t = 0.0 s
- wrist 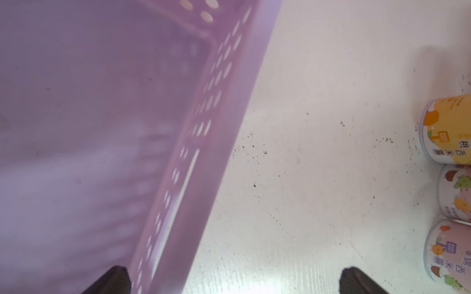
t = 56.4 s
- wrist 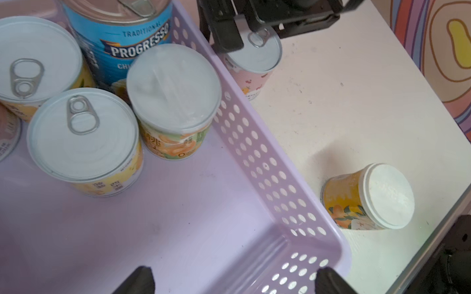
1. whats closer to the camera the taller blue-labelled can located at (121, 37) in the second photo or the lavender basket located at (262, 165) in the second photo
The taller blue-labelled can
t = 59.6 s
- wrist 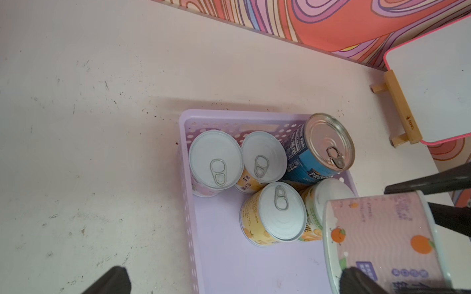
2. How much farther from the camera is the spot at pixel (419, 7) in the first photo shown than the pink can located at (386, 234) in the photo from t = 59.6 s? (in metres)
0.119 m
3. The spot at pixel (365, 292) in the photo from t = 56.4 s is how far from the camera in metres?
0.268 m
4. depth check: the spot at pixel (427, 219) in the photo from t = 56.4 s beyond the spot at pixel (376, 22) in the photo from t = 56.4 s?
No
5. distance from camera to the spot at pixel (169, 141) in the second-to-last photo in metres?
0.197 m
